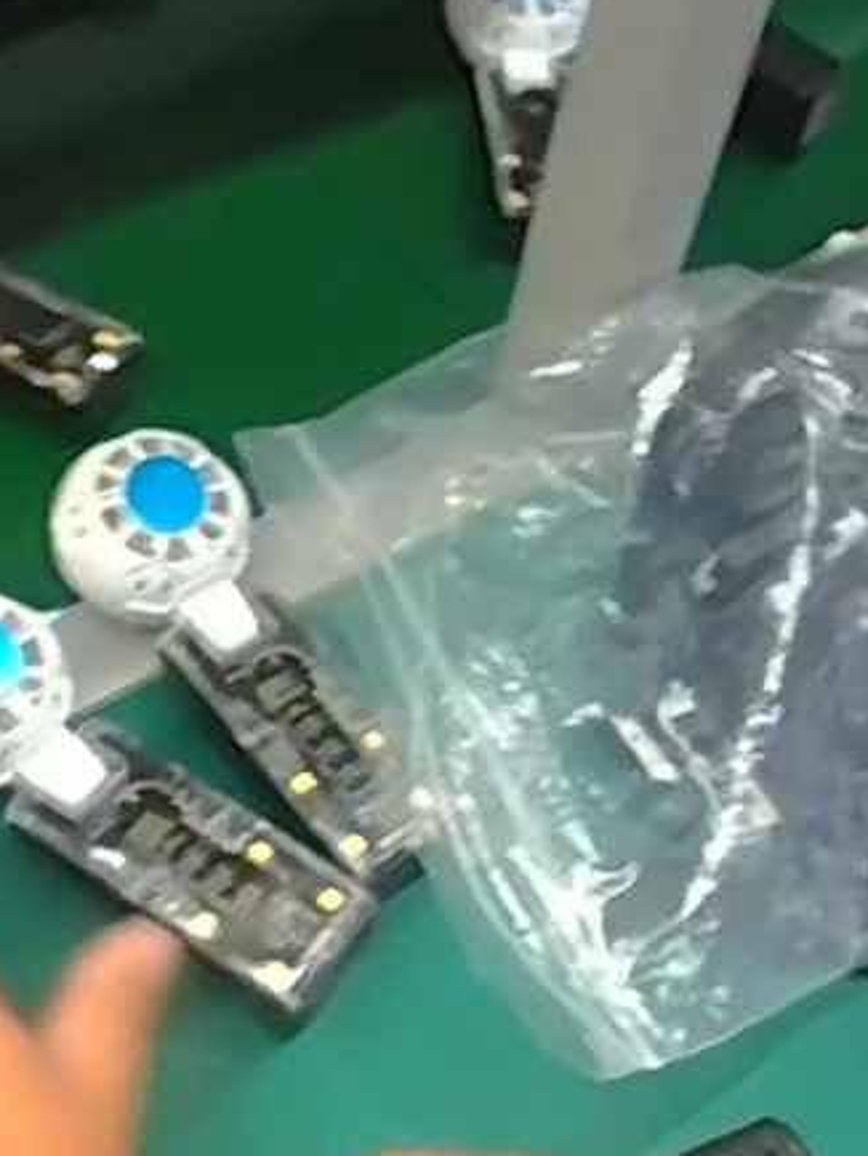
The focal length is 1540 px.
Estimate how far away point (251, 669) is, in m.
0.471
